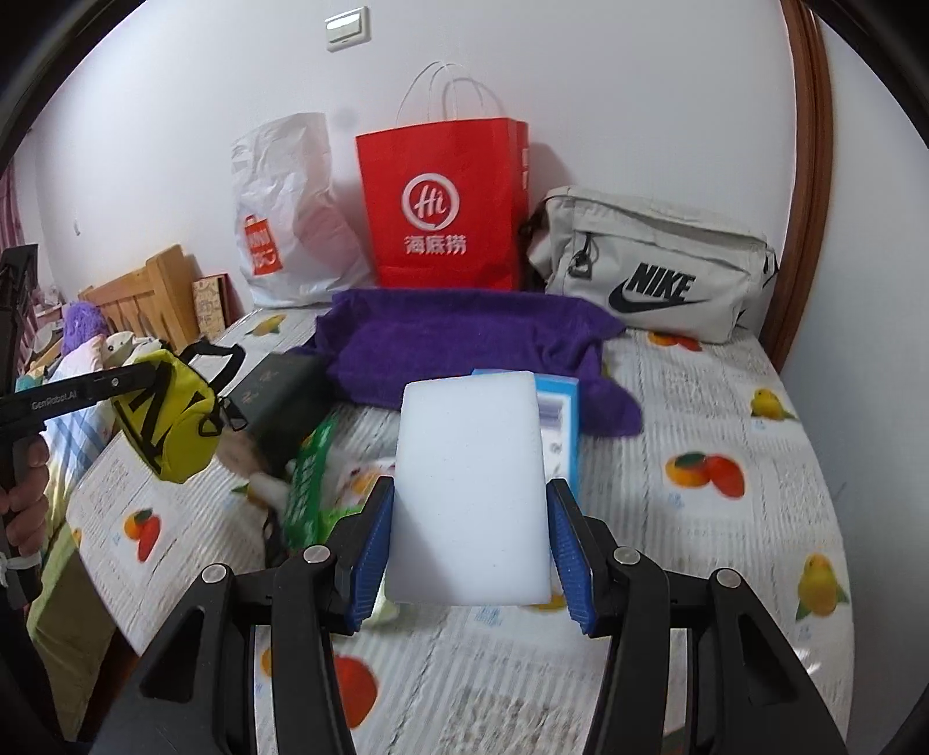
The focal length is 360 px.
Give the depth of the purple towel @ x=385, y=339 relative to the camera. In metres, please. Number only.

0.450

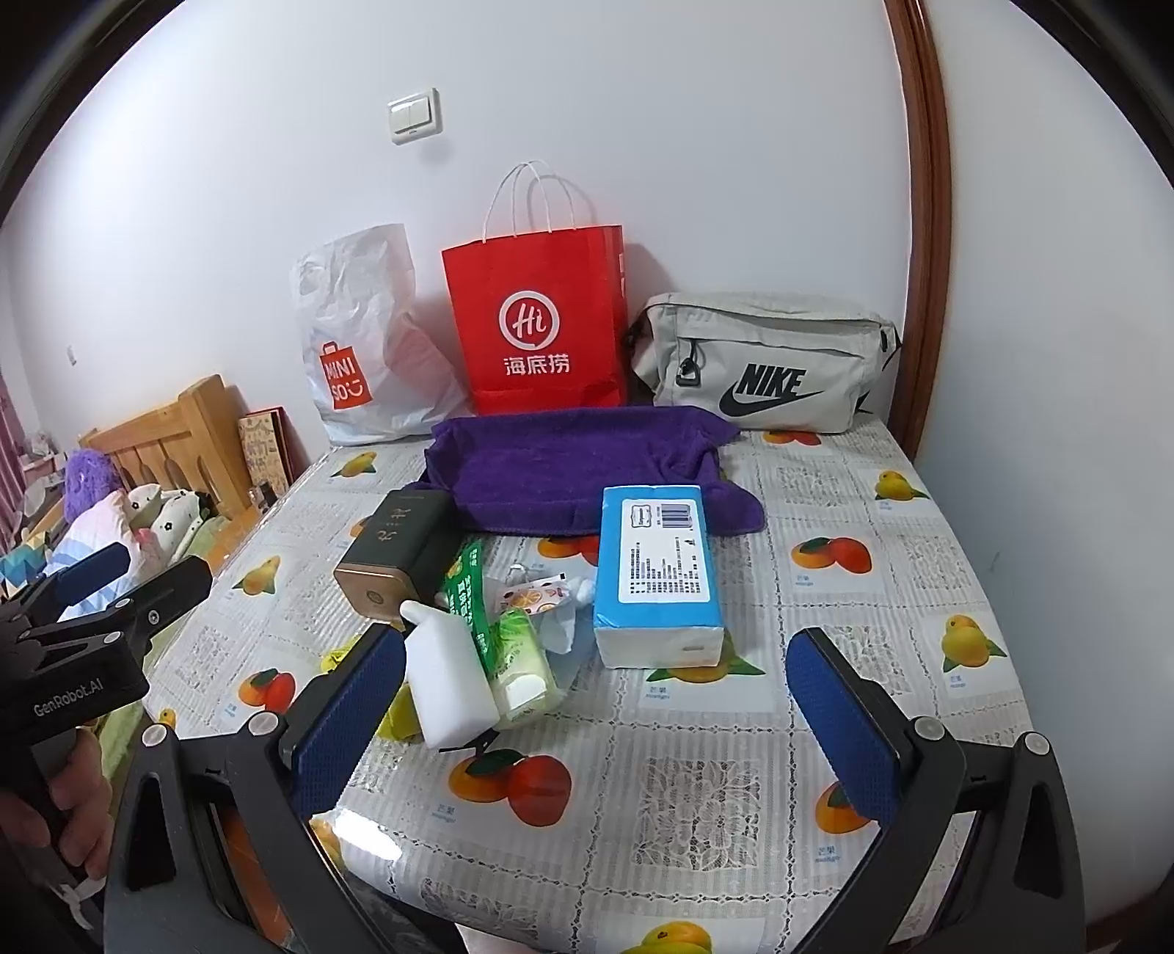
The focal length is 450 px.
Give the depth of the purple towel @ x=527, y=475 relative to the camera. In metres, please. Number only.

0.540

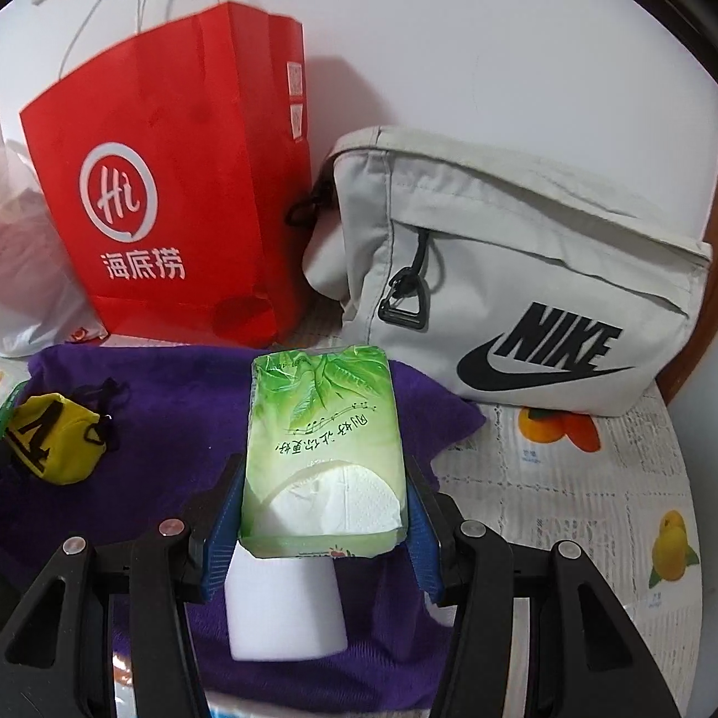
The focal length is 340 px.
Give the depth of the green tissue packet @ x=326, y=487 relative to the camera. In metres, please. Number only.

0.095

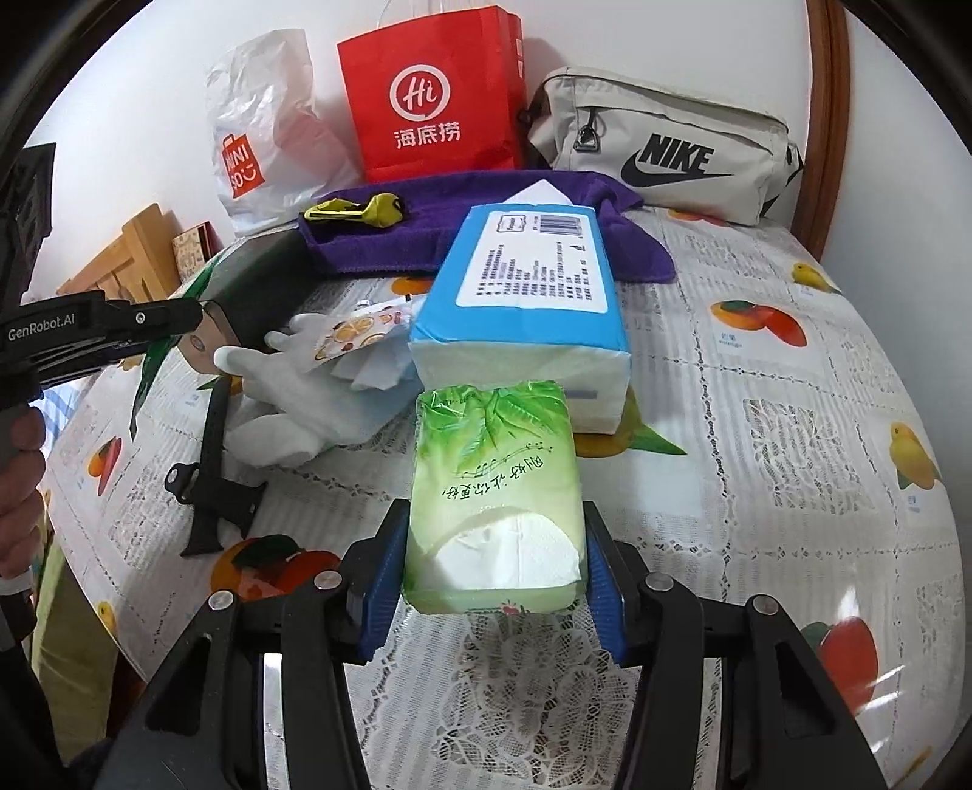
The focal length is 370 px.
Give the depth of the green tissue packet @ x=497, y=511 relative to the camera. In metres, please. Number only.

0.099

